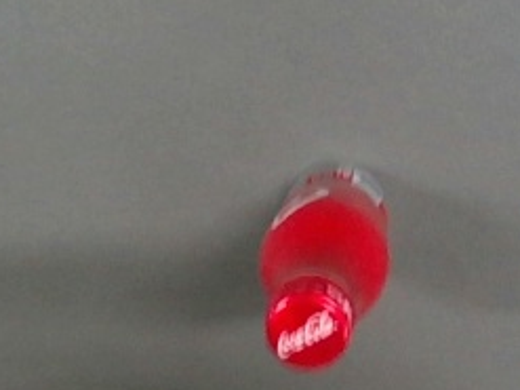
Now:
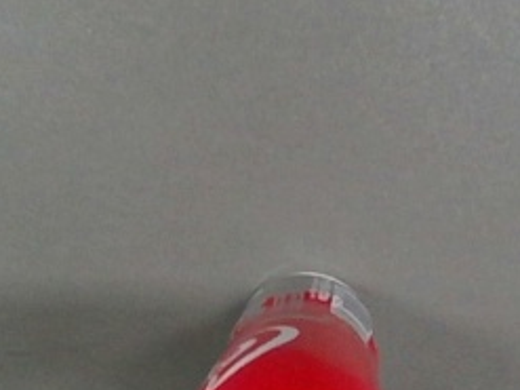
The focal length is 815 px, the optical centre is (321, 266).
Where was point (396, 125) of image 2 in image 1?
[396, 50]
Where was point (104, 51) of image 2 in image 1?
[181, 6]
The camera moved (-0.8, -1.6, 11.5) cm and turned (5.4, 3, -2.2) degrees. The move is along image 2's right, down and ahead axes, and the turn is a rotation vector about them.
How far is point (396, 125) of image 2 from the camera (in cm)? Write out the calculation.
In image 1: (396, 50)
Lens distortion: small
Without the rotation = (396, 50) rotated by (-5.4, -3, 2.2) degrees = (359, 133)
Parallax in x = 359 - 396 = -37 px
Pixels from centre = 359 - 321 = 38 px
Depth = (focal length × move right - pixels from centre × move ahead) / parallax = (815 × (-0.8) - 38 × 11.5) / (-37) = (-652 - 437) / (-37) = -1089 / (-37) = 29.4 cm
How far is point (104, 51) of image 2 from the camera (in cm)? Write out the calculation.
In image 1: (181, 6)
Lens distortion: small
Without the rotation = (181, 6) rotated by (-5.4, -3, 2.2) degrees = (149, 80)
Parallax in x = 149 - 104 = 45 px
Pixels from centre = 149 - 321 = -172 px
Depth = (focal length × move right - pixels from centre × move ahead) / parallax = (815 × (-0.8) - (-172) × 11.5) / 45 = (-652 - (-1978)) / 45 = 1326 / 45 = 29.5 cm
